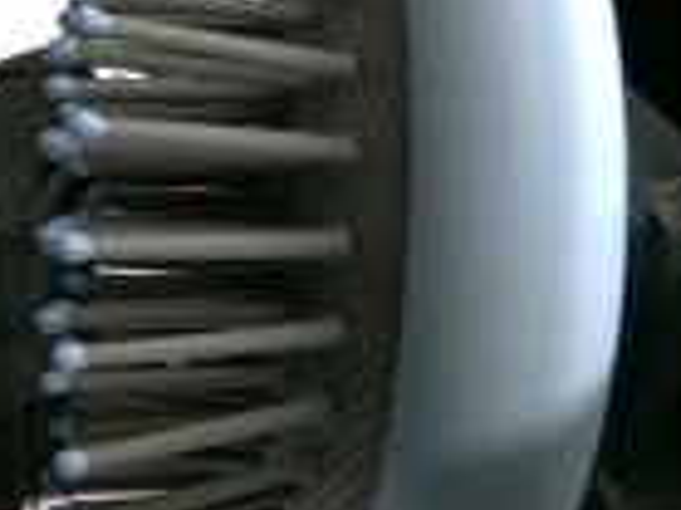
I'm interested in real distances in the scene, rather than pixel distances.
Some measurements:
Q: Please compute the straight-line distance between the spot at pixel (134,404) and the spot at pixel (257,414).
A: around 10mm
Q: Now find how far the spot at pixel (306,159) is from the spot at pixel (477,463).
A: around 28mm
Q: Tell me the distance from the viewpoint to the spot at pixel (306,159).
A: around 89mm
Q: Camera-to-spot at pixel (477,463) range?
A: around 79mm
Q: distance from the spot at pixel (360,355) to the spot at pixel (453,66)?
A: around 24mm
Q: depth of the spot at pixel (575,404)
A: around 78mm
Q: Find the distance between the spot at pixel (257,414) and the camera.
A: around 89mm
